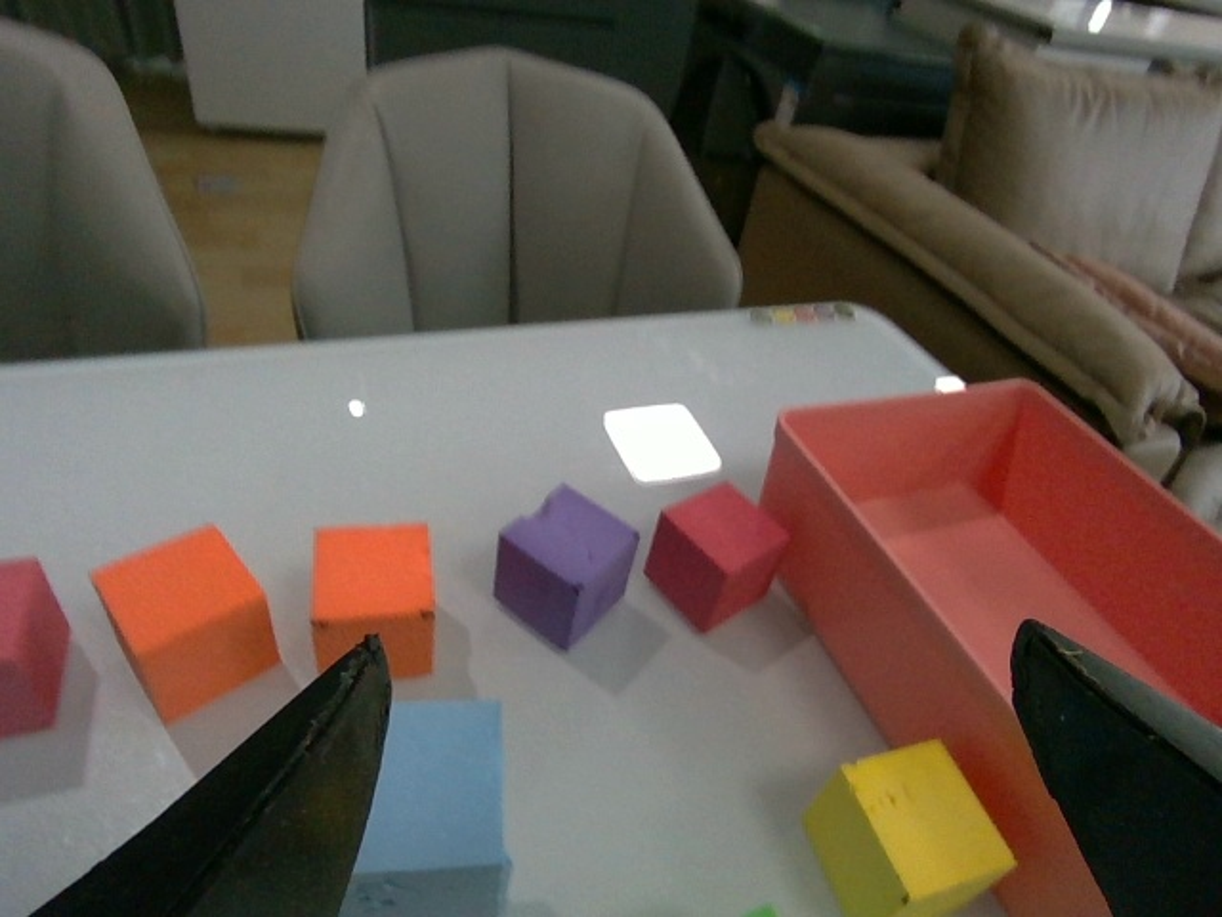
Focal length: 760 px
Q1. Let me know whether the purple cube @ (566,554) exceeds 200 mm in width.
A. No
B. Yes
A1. A

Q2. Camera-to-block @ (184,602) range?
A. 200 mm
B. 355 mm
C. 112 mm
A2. B

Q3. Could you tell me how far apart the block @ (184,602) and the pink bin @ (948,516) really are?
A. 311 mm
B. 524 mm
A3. B

